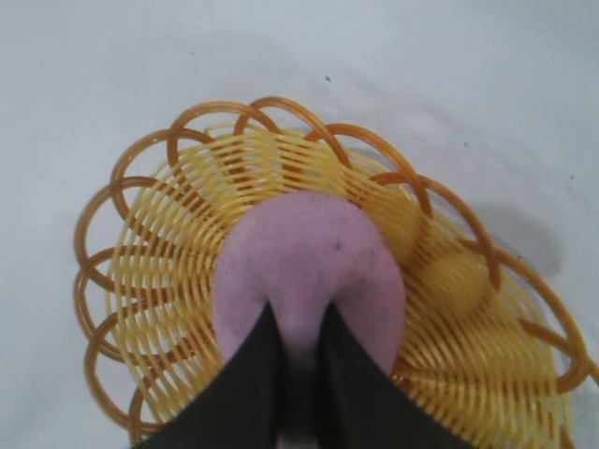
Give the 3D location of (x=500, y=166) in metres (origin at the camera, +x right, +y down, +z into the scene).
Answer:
(0.078, -0.019, 0.190)

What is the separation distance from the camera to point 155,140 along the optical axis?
0.229 m

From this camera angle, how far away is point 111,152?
239mm

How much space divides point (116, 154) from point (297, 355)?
17.0 centimetres

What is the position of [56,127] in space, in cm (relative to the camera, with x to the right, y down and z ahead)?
(-12.7, -4.5, 25.1)

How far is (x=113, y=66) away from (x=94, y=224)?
81 millimetres

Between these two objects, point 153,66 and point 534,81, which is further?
point 153,66

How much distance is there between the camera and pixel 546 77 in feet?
0.627

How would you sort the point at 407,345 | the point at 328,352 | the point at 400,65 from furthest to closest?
the point at 400,65 → the point at 407,345 → the point at 328,352

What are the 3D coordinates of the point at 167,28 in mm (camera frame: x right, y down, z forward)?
(-68, -93, 242)

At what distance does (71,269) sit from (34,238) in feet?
0.095

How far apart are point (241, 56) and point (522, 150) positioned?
5.15 inches

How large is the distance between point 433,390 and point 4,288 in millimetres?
212

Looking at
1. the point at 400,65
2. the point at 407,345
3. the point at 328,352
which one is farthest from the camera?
the point at 400,65

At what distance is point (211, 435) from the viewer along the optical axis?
6.8 centimetres

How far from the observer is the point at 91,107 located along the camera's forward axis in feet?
0.810

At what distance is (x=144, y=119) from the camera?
0.237 meters

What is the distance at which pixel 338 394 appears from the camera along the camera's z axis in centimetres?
8.2

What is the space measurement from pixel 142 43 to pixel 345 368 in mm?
212

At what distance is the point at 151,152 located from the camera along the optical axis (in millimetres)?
232

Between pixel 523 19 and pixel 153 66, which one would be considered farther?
pixel 153 66

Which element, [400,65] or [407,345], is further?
[400,65]

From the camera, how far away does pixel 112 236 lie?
9.13 inches
